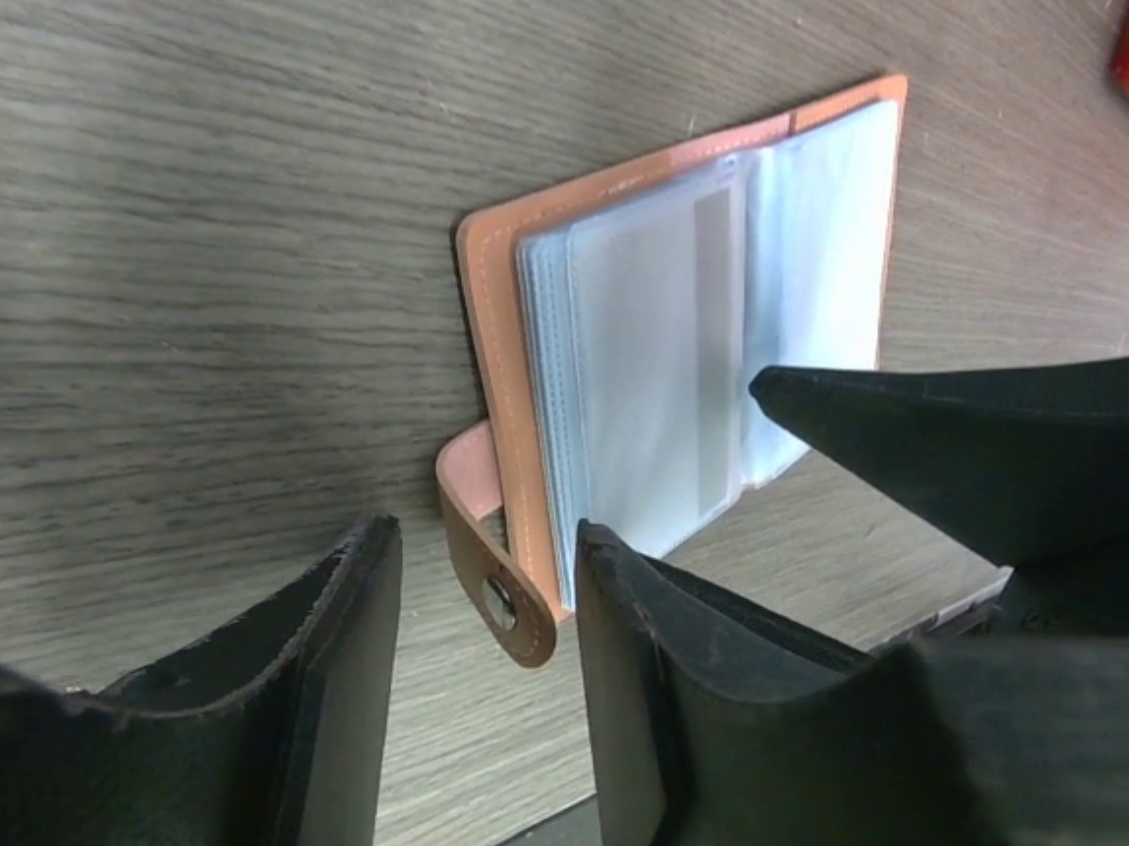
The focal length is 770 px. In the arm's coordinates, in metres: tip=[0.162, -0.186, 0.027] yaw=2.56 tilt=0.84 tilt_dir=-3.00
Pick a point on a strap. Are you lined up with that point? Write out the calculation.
Strap: at (497, 587)
Spot straight below the gripper: (460, 524)
Gap right in the picture ≈ -0.008 m (as if seen from straight overhead; perspective puts the point's pixel right of the landing spot)
Gap up in the picture ≈ -0.003 m
Picture right, in the arm's axes = (cos(yaw), sin(yaw)) = (cos(2.56), sin(2.56)) = (-0.836, 0.549)
Picture up, in the arm's axes = (-sin(yaw), cos(yaw)) = (-0.549, -0.836)
Move = gap right × picture right + gap up × picture up = -0.008 × (-0.836, 0.549) + (-0.003) × (-0.549, -0.836) = (0.008, -0.002) m
Goal = tip + move = (0.162, -0.186) + (0.008, -0.002) = (0.170, -0.188) m
Length of the move = √(0.008² + (-0.002)²) = 0.008 m
Lined up (within 0.02 m)? 0.008 < 0.02, so yes
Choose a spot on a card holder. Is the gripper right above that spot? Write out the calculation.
Card holder: at (489, 470)
Spot straight below the gripper: (460, 524)
Gap right in the picture ≈ 0.011 m
Gap up in the picture ≈ 0.007 m
Picture right, in the arm's axes = (cos(yaw), sin(yaw)) = (cos(2.56), sin(2.56)) = (-0.836, 0.549)
Picture up, in the arm's axes = (-sin(yaw), cos(yaw)) = (-0.549, -0.836)
Move = gap right × picture right + gap up × picture up = 0.011 × (-0.836, 0.549) + 0.007 × (-0.549, -0.836) = (-0.013, 0.000) m
Goal = tip + move = (0.162, -0.186) + (-0.013, 0.000) = (0.149, -0.186) m
Length of the move = √((-0.013)² + 0.000²) = 0.013 m
Lined up (within 0.02 m)? 0.013 < 0.02, so yes
